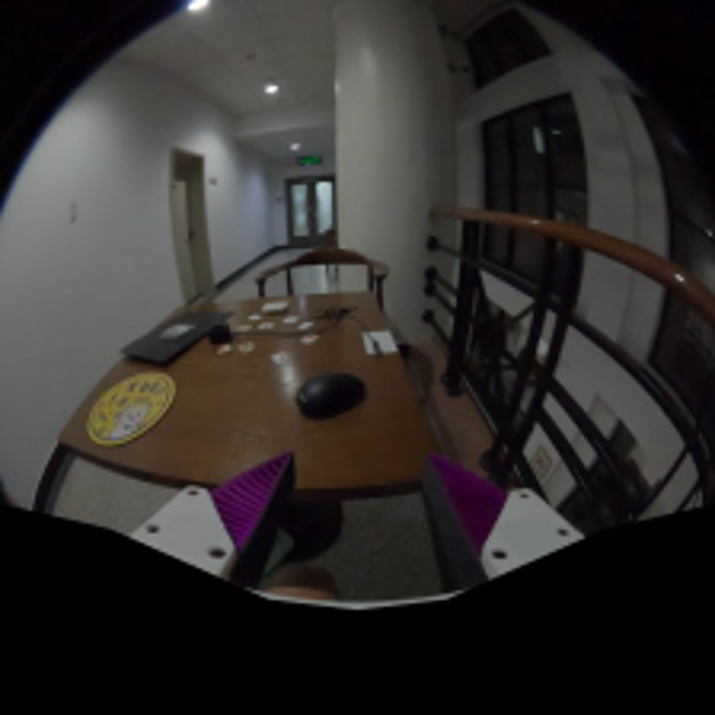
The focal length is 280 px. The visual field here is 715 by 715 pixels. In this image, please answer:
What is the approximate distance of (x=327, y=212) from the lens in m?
6.414

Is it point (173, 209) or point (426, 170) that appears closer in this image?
point (426, 170)

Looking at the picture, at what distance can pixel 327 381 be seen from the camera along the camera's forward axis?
40.8 cm

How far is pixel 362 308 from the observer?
2.569 ft

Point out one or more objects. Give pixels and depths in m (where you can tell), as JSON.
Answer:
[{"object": "desk", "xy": [240, 410], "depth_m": 0.399}, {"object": "railing", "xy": [601, 333]}, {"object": "mouse", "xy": [330, 394], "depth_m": 0.394}, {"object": "round yellow disc", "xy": [132, 406], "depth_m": 0.378}]

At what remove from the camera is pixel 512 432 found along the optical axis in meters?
0.860

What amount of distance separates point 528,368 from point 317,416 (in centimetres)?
67.8

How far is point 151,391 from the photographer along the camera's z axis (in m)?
0.425

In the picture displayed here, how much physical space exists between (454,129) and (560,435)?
1.866 m

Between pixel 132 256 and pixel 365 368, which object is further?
pixel 132 256

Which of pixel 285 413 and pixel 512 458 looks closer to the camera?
pixel 285 413

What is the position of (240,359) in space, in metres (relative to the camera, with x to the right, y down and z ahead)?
(-0.238, 0.005, 0.535)

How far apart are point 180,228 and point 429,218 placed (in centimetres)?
322.1

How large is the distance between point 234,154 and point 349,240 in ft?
12.601

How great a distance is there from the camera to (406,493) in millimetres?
298

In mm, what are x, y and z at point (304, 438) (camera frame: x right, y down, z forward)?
(-70, 108, 351)

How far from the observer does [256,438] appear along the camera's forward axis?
34.8 cm

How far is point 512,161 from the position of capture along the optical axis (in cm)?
376.4
